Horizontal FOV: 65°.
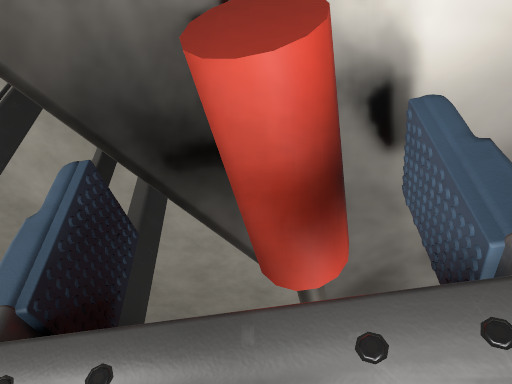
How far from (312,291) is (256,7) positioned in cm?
11.2

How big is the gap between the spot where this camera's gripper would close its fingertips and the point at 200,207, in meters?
0.041

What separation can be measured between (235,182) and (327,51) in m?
0.044

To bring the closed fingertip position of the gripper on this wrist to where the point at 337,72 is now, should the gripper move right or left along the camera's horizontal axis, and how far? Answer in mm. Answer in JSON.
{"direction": "right", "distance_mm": 25}

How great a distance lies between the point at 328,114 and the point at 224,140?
0.027m

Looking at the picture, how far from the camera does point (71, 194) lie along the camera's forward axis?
0.371 ft

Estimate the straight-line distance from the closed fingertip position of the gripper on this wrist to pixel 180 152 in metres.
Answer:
0.030

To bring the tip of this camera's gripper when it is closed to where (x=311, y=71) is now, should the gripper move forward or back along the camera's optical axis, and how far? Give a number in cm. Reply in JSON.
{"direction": "back", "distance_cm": 4.3}

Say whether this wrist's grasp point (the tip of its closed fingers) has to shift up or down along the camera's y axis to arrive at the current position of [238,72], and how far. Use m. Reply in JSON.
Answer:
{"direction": "up", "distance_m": 0.020}

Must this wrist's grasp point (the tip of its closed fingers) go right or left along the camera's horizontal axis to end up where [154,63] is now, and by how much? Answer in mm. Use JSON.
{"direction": "left", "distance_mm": 30}

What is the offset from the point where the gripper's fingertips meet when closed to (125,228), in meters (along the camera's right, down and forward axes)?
(-0.044, 0.018, 0.007)

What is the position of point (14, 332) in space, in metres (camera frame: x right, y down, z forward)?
(-0.052, 0.030, 0.087)

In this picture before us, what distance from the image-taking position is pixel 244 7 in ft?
0.333

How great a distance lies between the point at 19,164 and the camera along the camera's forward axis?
1285mm

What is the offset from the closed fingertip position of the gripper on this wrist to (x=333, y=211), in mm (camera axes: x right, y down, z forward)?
(24, 11, -8)

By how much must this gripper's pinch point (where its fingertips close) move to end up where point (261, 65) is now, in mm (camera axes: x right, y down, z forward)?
(2, -21, -48)

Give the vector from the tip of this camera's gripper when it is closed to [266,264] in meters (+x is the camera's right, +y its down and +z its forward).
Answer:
(0.004, 0.031, 0.010)

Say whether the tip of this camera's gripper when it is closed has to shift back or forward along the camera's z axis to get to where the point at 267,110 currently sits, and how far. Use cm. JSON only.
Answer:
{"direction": "back", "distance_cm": 4.0}

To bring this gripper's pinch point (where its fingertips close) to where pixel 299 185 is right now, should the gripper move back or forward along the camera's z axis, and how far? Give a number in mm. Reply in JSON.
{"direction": "back", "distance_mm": 23}

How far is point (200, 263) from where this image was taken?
1.680 m
